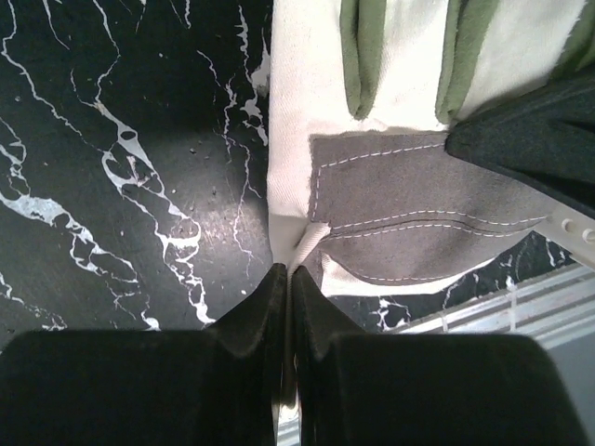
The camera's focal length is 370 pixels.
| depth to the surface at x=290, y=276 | 12.8 cm. |
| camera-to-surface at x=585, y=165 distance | 11.7 cm. |
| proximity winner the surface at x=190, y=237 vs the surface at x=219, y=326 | The surface at x=219, y=326. |
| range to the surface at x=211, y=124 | 19.7 cm. |
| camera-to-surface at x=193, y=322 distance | 25.0 cm. |
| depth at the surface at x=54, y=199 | 19.5 cm. |
